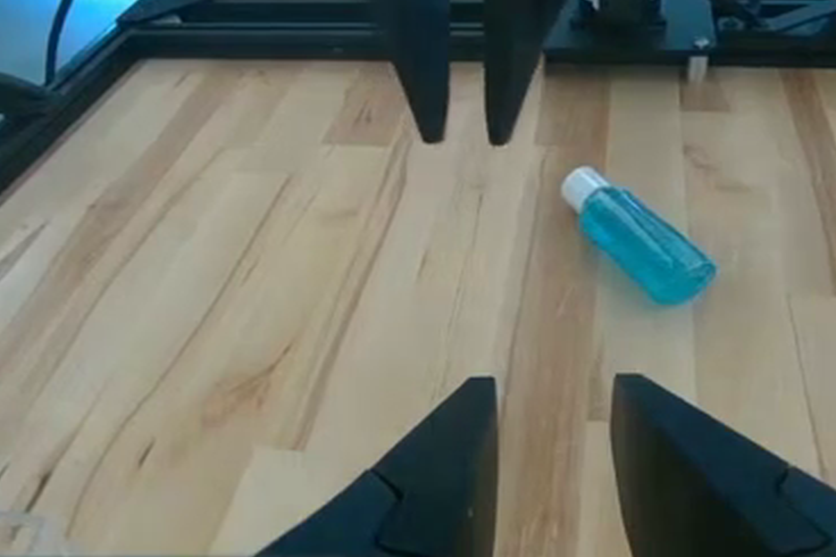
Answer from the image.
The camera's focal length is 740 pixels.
[request] Would moving right or moving left take the gripper away from the cap at x=582, y=183?
[reply] left
[request] which way from the jaws is the small blue tube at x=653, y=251 in the image, right or left?
[reply] right
